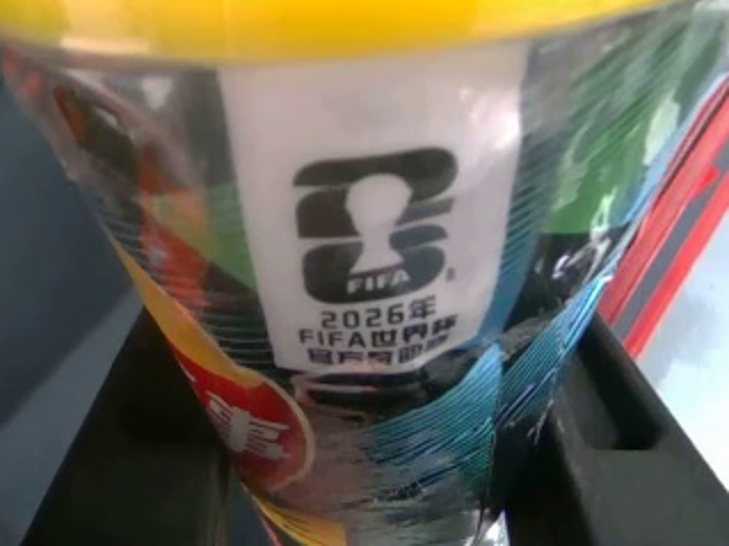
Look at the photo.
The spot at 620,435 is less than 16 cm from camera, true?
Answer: yes
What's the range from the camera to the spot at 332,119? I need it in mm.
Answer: 41 mm or so.
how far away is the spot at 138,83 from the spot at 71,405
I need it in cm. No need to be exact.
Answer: Roughly 28 cm.
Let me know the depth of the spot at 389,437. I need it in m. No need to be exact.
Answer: About 0.07 m from the camera.
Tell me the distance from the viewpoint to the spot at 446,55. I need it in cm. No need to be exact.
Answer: 4 cm from the camera.
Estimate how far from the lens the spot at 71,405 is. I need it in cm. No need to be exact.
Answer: Roughly 29 cm.
